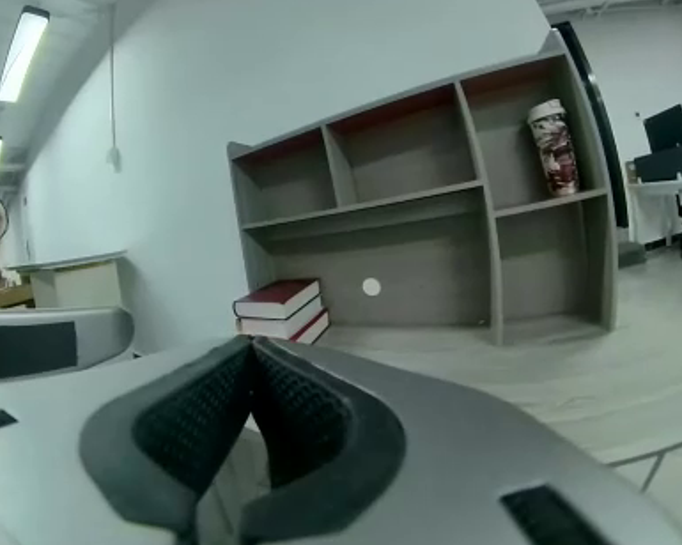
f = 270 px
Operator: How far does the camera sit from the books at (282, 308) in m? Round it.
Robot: 0.61
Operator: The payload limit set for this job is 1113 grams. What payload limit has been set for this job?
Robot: The payload limit is 1113 grams.
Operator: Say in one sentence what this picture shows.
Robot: It shows a gripper's view of a mostly empty grey shelf unit holding a few books and a patterned tumbler.
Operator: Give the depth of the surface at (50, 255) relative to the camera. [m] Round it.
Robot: 1.73
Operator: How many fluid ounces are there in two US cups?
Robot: There are 16 US fluid ounces in two US cups.
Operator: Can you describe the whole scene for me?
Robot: A dark gripper is in the foreground, in front of a grey shelf unit standing against a pale wall. A small stack of books with dark red covers sits at the lower left of the shelves, and a patterned tumbler with a light lid stands in an upper compartment on the right. More furniture is visible in the room at both sides.
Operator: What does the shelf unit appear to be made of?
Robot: It appears to be made of wood or wood-look board.
